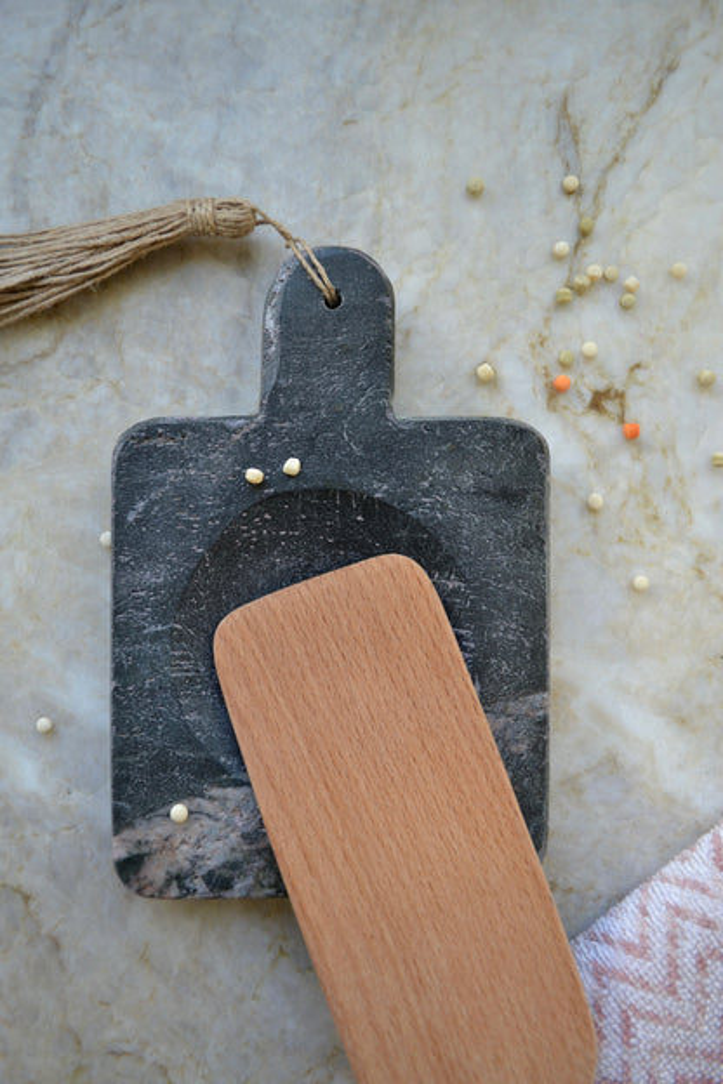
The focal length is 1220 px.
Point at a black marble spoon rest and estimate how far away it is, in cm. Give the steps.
Location: (296, 541)
Edge pixels: (129, 885), (390, 285)
Size in the image = sqrt((390 - 129)^2 + (885 - 285)^2) = 654 px
Real size: about 17.3 cm
Distance from the camera = focal length * real size / size in the image = 1220 * 17.3 / 654 = 32.3 cm
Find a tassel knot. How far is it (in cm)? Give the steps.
Location: (219, 218)
Edge pixels: (186, 218), (256, 218)
Size in the image = 256 - 186 = 70 px
Real size: about 1.9 cm
Distance from the camera = focal length * real size / size in the image = 1220 * 1.9 / 70 = 33.1 cm
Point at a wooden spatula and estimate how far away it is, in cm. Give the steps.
Location: (404, 832)
Edge pixels: (305, 582), (503, 1083)
Size in the image = sqrt((503 - 305)^2 + (1083 - 582)^2) = 539 px
Real size: about 13.2 cm
Distance from the camera = focal length * real size / size in the image = 1220 * 13.2 / 539 = 29.9 cm
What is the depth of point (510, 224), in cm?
35.6
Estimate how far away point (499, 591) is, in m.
0.322
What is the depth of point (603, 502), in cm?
35.3
